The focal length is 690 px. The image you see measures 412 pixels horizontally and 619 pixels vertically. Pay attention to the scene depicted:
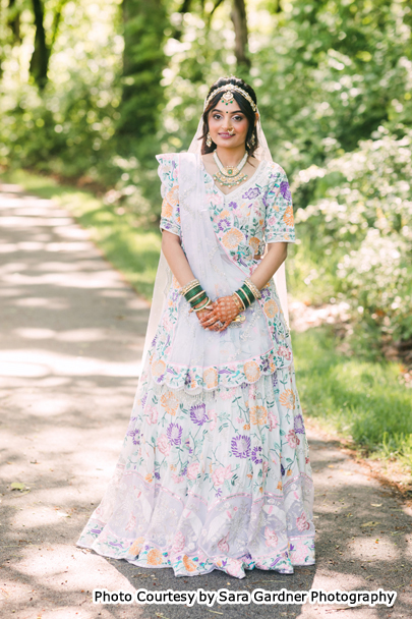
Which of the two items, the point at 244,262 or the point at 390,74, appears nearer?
the point at 244,262

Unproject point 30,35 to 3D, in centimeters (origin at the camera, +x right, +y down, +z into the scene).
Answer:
(-982, -1530, 3841)

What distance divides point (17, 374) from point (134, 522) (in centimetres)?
277

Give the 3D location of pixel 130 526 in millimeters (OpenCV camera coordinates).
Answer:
(-369, 1064, 3373)

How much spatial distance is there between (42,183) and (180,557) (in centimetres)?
1972

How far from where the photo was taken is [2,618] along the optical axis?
107 inches

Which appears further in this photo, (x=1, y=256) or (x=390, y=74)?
(x=1, y=256)

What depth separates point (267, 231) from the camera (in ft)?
11.2

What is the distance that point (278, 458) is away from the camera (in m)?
3.29

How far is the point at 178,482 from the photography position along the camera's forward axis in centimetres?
326

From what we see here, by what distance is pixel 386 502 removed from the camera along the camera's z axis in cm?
394

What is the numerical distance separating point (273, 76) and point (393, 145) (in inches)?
162

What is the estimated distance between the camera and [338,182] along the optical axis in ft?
26.4

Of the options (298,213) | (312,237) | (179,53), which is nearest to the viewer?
(298,213)

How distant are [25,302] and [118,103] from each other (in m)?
13.1

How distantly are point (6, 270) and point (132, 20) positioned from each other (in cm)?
1042

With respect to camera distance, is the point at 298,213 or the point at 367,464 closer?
the point at 367,464

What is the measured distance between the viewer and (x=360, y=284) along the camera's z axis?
675 centimetres

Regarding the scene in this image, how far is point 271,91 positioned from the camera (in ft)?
35.2

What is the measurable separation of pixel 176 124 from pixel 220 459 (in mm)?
12020

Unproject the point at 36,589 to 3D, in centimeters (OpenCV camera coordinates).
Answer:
(-72, 119, 293)

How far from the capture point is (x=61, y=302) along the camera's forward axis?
8289 millimetres

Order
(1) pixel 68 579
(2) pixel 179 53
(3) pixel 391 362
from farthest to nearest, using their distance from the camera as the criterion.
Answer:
(2) pixel 179 53
(3) pixel 391 362
(1) pixel 68 579
